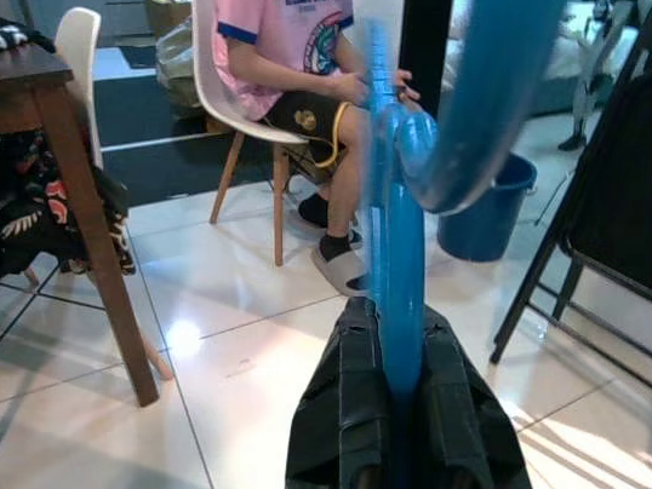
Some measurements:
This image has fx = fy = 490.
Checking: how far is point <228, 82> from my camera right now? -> Maybe 122.2 cm.
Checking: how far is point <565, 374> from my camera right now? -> Maybe 103.1 cm.
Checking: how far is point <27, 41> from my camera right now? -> Maybe 78.9 cm.
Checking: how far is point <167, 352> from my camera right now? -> Maybe 107.2 cm.
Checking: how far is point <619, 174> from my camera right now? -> Maybe 84.5 cm.
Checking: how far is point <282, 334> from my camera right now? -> Maybe 112.3 cm.
